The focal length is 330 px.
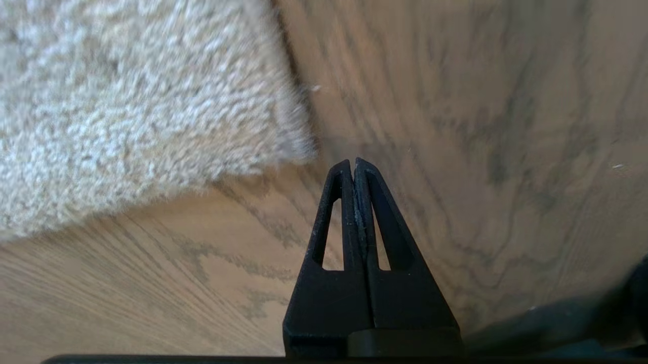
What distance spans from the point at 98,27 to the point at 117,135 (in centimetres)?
4.0

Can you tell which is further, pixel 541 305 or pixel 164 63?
pixel 541 305

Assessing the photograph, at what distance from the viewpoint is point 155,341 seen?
29.2 cm

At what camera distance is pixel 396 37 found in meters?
0.125

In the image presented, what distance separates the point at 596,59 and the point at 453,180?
83mm

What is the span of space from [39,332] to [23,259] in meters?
0.107

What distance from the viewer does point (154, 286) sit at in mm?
228

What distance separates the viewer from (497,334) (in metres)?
0.380

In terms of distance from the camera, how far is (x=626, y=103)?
6.81 inches

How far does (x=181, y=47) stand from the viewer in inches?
4.26

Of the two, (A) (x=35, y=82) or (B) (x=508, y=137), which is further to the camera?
(B) (x=508, y=137)

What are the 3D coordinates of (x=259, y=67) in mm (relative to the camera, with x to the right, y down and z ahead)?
(-25, -42, 116)

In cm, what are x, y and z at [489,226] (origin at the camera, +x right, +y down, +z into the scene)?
(10.8, 2.7, 22.6)

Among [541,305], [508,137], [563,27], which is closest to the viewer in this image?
[563,27]

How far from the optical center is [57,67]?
0.108m

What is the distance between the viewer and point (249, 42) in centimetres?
11.0

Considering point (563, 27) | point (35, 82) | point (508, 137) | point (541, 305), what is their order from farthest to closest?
point (541, 305) → point (508, 137) → point (563, 27) → point (35, 82)

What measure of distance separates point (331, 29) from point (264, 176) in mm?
78

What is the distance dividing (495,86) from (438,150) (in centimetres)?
3.8

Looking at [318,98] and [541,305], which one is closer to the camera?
[318,98]

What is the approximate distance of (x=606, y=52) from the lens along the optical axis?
15.1 cm

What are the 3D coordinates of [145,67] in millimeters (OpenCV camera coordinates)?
(-63, -41, 111)

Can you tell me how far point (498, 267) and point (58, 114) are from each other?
11.55 inches
